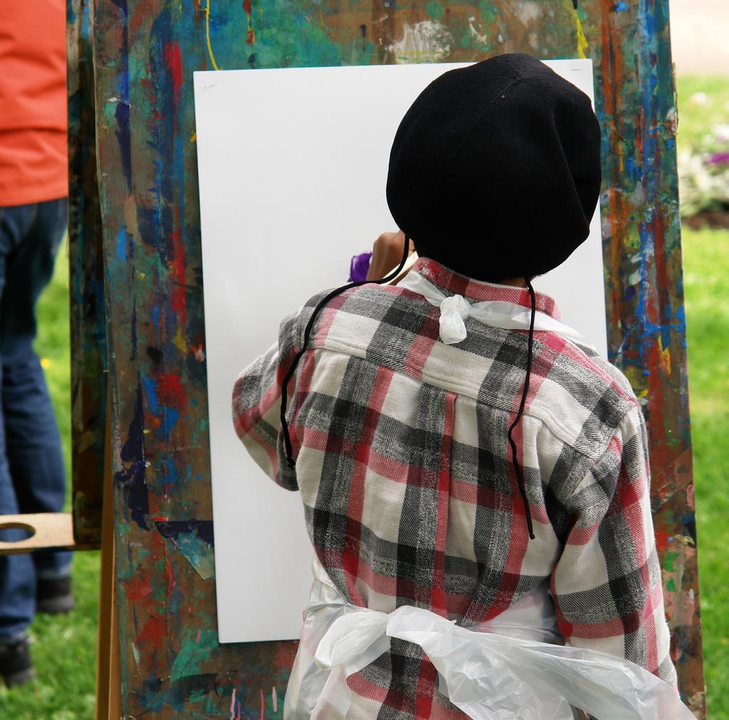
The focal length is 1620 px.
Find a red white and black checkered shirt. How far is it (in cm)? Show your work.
Pixel: (458, 477)
Opposite edges: (280, 331), (673, 670)
Apparent span = sqrt((673 - 280)**2 + (670 - 331)**2) = 519 px
Physical span ~ 47.5 cm
Distance from the camera = focal length * physical span / apparent span = 1620 * 47.5 / 519 = 148.3 cm
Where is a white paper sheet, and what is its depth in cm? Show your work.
Pixel: (286, 258)
Opposite edges: (234, 638), (343, 69)
Apparent span = sqrt((343 - 234)**2 + (638 - 69)**2) = 579 px
Physical span ~ 67.6 cm
Distance from the camera = focal length * physical span / apparent span = 1620 * 67.6 / 579 = 189.1 cm
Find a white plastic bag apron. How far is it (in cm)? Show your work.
Pixel: (471, 662)
Opposite edges: (302, 642), (672, 689)
Apparent span = sqrt((672 - 302)**2 + (689 - 642)**2) = 373 px
Physical span ~ 35.2 cm
Distance from the camera = focal length * physical span / apparent span = 1620 * 35.2 / 373 = 152.9 cm
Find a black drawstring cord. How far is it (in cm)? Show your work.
Pixel: (522, 411)
Opposite edges: (528, 280), (530, 538)
Apparent span = sqrt((530 - 528)**2 + (538 - 280)**2) = 258 px
Physical span ~ 22.7 cm
Distance from the camera = focal length * physical span / apparent span = 1620 * 22.7 / 258 = 142.5 cm
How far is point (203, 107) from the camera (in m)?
1.839
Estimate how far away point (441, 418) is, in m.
1.458
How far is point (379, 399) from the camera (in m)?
1.481
